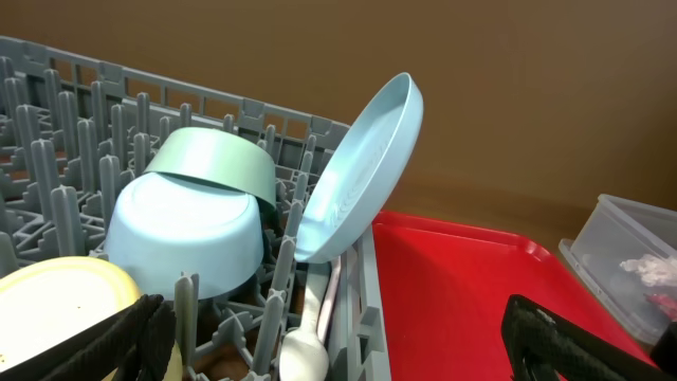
[request] what sideways move puts the gripper in line with the bowls @ <190, 229>? No need to be exact.
[reply] 10 centimeters left
[request] Which way is the spoon @ <307, 344> from the gripper, left or right?
[reply] Left
[request] how far left-right is the cup @ <58, 307> relative to the hand
No need to be exact.
[reply] 10 centimeters left
[request] Estimate how much forward motion is left before the fingertips draw level with the plate @ <360, 164>. No need to be exact.
[reply] 26 centimeters
[request] Work out how far left or right the plate @ <360, 164> is from the claw. No need to be exact.
[reply] 2 centimeters right
[request] For pointing straight at the spoon @ <307, 344>, is the needed shift up or down in the camera frame?
[reply] Down
[request] How far must I push the gripper forward so the fingertips line up with the spoon @ <307, 344>? No need to be exact.
[reply] 8 centimeters
